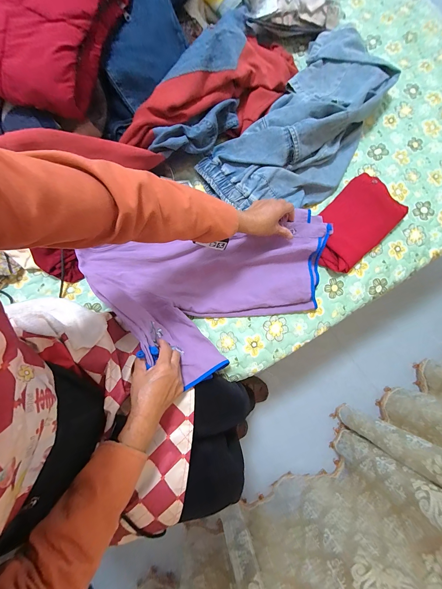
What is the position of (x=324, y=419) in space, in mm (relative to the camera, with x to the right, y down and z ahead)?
(405, 490, 911)

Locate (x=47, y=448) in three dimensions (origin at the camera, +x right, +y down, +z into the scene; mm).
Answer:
(-191, 169, 256)

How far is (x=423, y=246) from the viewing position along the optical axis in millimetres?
565

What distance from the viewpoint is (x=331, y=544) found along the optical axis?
53.7 cm

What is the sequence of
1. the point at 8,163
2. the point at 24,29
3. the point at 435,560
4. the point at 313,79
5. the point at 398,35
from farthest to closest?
the point at 398,35 > the point at 313,79 > the point at 435,560 > the point at 24,29 > the point at 8,163

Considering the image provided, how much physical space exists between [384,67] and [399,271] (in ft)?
1.79

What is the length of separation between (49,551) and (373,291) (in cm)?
68.0

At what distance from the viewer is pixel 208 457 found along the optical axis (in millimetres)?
469

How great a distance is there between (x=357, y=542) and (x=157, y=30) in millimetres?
1186

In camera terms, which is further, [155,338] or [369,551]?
[369,551]

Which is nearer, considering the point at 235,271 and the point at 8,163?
the point at 8,163

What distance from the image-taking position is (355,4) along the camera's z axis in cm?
71.5

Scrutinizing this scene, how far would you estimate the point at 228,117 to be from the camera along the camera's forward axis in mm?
567

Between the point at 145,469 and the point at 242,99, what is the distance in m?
0.84

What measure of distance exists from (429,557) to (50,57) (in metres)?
1.22

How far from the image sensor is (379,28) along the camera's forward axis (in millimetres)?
705

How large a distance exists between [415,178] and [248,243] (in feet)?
1.57

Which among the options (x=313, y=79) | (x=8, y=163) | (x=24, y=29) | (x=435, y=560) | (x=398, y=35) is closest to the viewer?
(x=8, y=163)

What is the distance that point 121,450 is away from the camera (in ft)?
1.01

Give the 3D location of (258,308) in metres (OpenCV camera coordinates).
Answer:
(0.081, 0.030, 0.508)

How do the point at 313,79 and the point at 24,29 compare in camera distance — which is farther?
the point at 313,79

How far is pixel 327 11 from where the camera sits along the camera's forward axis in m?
0.64

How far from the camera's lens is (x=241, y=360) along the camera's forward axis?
0.49 meters
